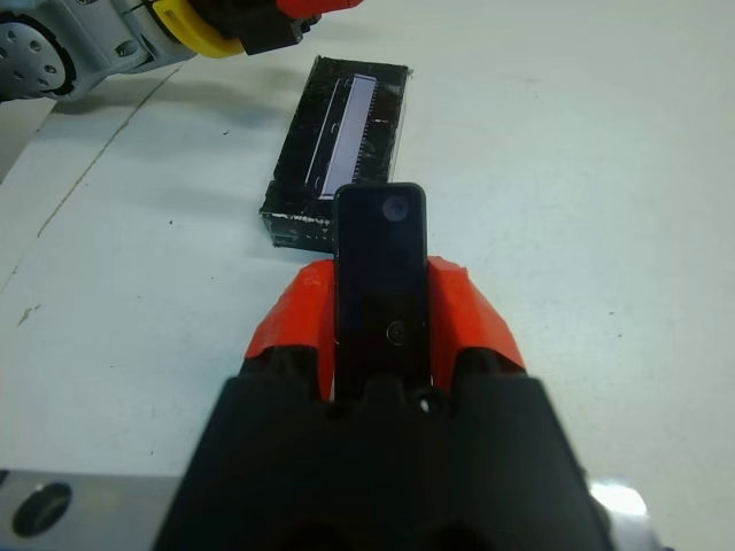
Work out how far pixel column 624, row 69 is from the camera's viewpoint.
[A] 33.7 cm
[B] 23.3 cm
B

How much is the distance from pixel column 624, row 69 to pixel column 268, row 92?
[A] 24.2 cm
[B] 11.6 cm
[C] 5.5 cm
[D] 2.7 cm
A

Which one's nearer, pixel column 155, row 340 or pixel column 268, row 92?
[A] pixel column 155, row 340
[B] pixel column 268, row 92
A

Is pixel column 412, row 249 at less than 20 cm from the camera?
[A] No
[B] Yes
B

I need to know which of pixel column 238, row 115 and pixel column 341, row 277 is farther from the camera.
[A] pixel column 341, row 277
[B] pixel column 238, row 115
B

What's the camera's distance to pixel column 526, row 175?
[A] 37.0 cm
[B] 19.1 cm
B

How far is pixel column 155, row 340 from pixel column 238, row 115?
[A] 14.2 cm
[B] 8.4 cm
A

